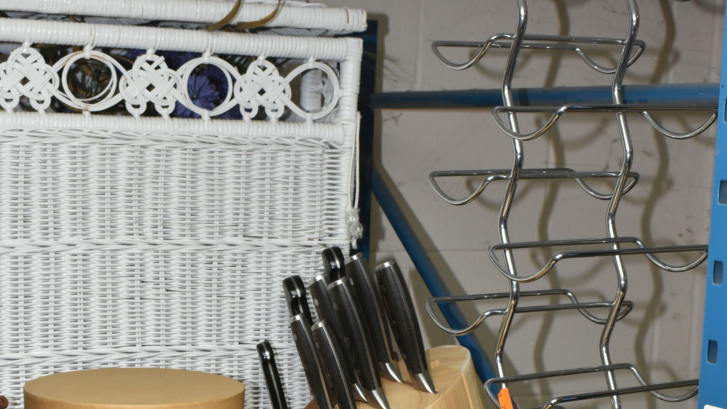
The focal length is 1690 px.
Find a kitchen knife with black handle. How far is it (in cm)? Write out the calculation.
Location: (372, 313)
Edge pixels: (353, 254), (396, 383)
Size in the image = sqrt((396 - 353)^2 + (383 - 254)^2) = 136 px
Real size: about 14.5 cm
Depth = focal length * real size / size in the image = 1690 * 14.5 / 136 = 180.2 cm
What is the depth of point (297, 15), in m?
1.918
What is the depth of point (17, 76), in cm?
180.8
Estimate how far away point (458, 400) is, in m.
1.732
